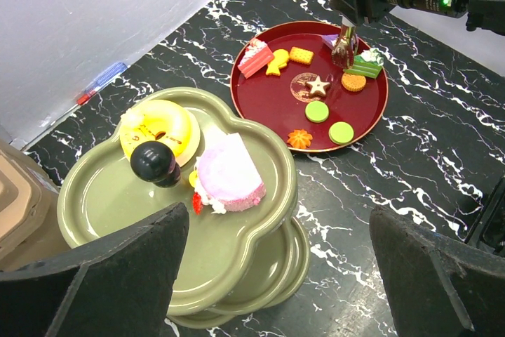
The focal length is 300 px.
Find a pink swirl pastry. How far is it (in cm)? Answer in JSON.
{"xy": [258, 55], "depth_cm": 58.4}
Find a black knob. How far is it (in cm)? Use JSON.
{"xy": [155, 166], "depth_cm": 20.3}
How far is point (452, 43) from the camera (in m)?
0.65
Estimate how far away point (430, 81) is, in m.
0.62
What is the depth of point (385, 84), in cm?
58.2
